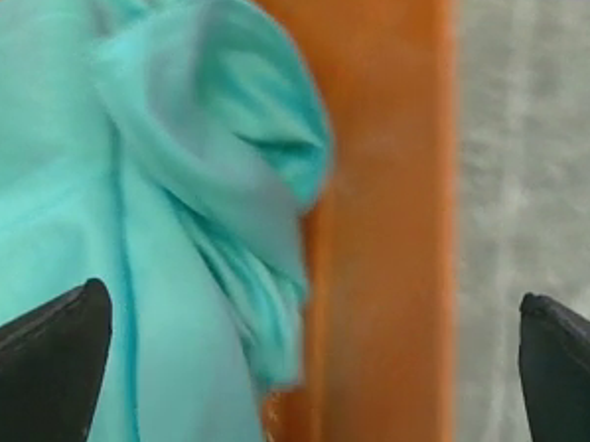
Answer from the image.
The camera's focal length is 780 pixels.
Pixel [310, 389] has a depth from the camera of 38.5 cm.
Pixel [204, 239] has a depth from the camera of 35.0 cm.
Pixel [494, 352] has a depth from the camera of 48.7 cm.
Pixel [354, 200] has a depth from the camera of 37.3 cm.
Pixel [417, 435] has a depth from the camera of 29.3 cm.
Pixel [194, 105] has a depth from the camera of 33.4 cm.
